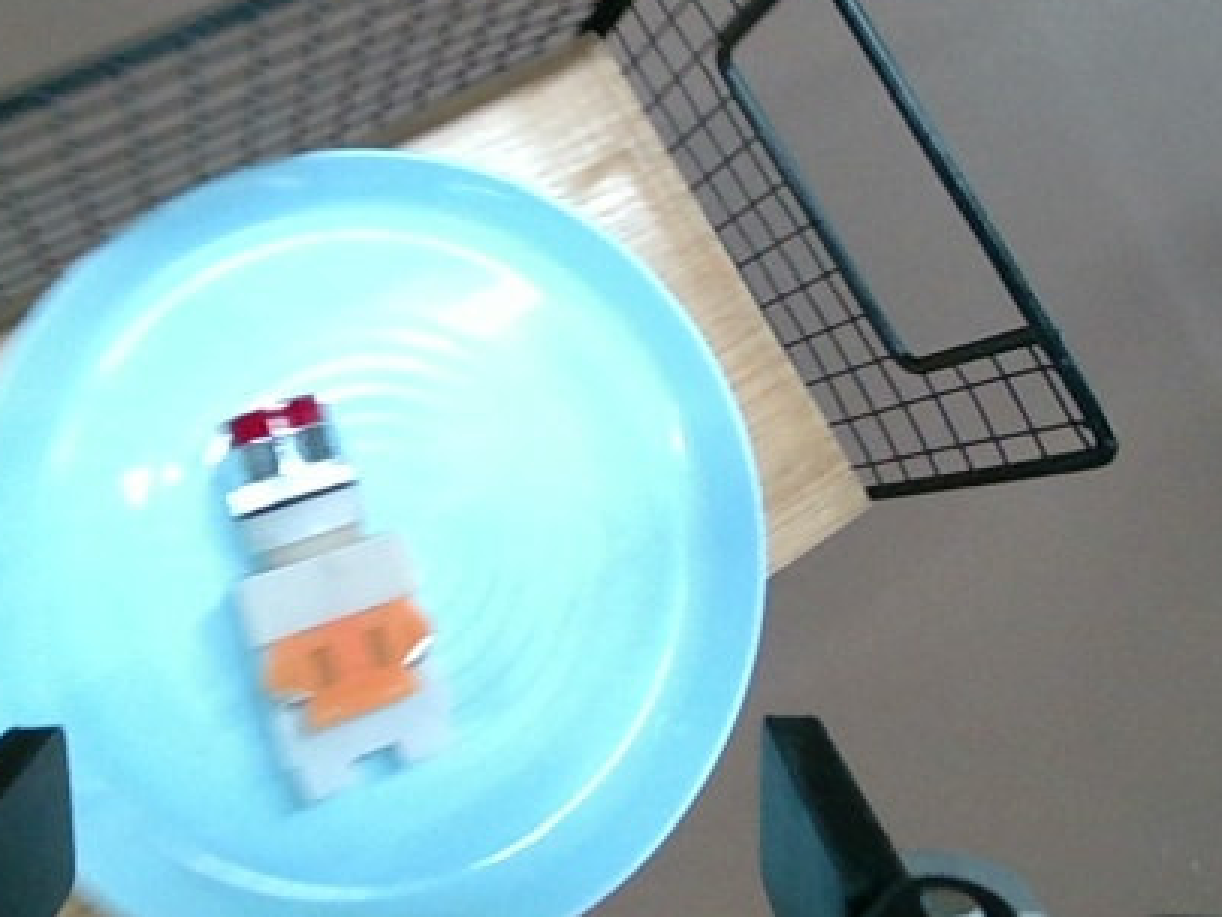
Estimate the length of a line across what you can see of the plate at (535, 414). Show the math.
Real size: about 19.0 cm
Edges: (120, 236), (597, 900)
Size in pixels = sqrt((597 - 120)^2 + (900 - 236)^2) = 818 px
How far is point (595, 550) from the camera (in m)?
0.302
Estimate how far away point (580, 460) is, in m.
0.307
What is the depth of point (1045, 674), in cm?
53.6
